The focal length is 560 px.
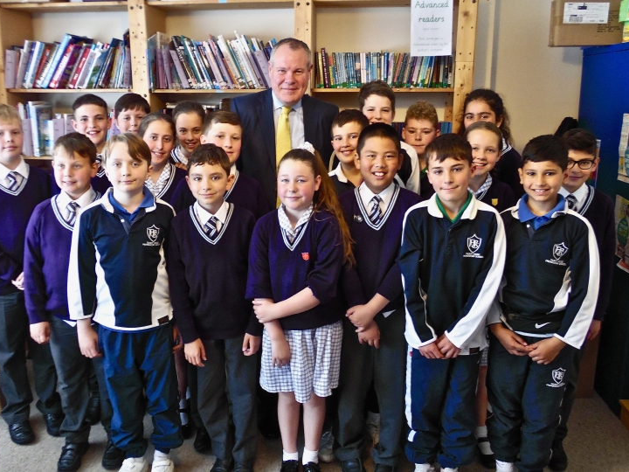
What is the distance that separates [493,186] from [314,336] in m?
0.95

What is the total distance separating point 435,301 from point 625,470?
1.14 m

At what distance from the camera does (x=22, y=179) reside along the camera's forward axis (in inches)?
91.9

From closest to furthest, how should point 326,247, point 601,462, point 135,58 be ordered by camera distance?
point 326,247 < point 601,462 < point 135,58

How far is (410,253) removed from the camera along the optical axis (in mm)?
1936

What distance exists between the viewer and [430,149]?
1.99 m

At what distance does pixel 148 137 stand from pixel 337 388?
1.29 m

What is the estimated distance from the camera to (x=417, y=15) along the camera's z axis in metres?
3.19

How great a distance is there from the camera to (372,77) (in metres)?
3.41

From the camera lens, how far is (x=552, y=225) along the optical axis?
75.5 inches

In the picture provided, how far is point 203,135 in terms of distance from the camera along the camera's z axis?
7.73 ft

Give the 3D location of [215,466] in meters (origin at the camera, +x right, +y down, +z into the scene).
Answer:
(-0.38, 0.89, 2.17)

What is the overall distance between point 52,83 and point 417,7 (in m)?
2.27

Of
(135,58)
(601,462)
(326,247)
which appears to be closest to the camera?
(326,247)

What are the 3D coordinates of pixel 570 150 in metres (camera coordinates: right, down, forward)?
(1.00, -0.33, 2.23)

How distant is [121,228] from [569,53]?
2885mm

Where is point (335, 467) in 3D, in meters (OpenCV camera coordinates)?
(0.08, 0.92, 2.24)

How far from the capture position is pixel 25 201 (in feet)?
7.62

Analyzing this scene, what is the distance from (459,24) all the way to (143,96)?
6.24 ft

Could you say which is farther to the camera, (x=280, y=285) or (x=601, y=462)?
(x=601, y=462)

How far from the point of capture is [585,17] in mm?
3047

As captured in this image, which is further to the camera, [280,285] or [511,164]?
[511,164]

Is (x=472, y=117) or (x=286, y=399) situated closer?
(x=286, y=399)
